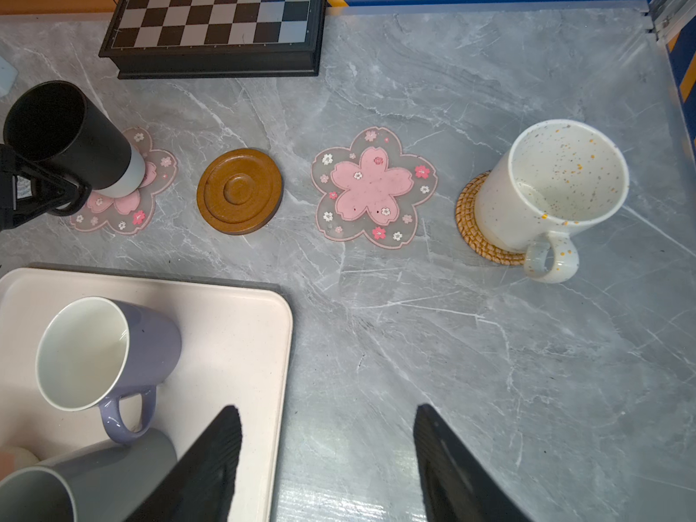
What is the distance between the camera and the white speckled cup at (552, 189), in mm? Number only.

320

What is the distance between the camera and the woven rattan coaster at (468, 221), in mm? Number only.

342

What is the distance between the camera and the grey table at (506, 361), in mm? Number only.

309

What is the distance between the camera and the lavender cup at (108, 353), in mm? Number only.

295

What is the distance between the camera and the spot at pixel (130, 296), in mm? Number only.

333

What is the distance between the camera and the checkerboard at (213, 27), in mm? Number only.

392

